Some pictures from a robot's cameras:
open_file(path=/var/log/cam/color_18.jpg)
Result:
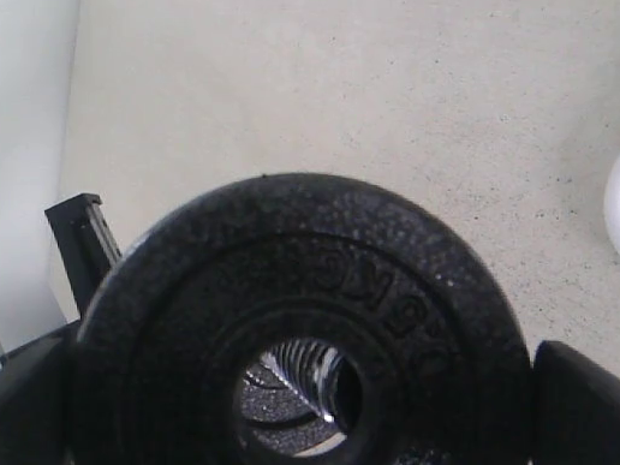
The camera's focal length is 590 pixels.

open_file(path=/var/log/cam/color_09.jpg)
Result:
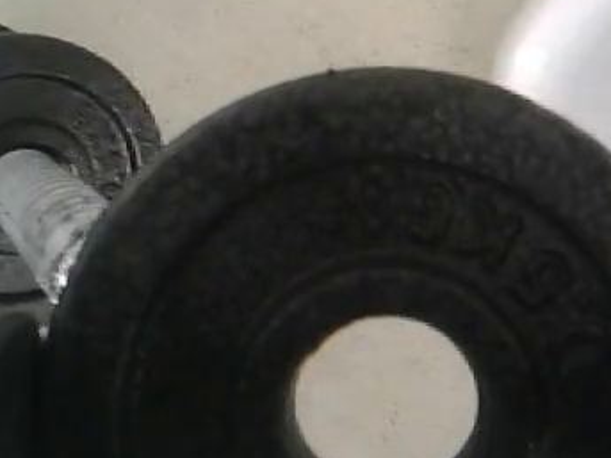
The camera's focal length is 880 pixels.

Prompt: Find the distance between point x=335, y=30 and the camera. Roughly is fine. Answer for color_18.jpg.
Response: Approximately 36 cm.

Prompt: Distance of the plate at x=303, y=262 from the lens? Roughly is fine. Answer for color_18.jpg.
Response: Approximately 9 cm.

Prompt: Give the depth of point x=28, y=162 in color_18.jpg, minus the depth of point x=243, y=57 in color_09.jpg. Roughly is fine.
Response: 42 cm.

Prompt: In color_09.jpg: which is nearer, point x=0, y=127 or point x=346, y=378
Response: Point x=346, y=378.

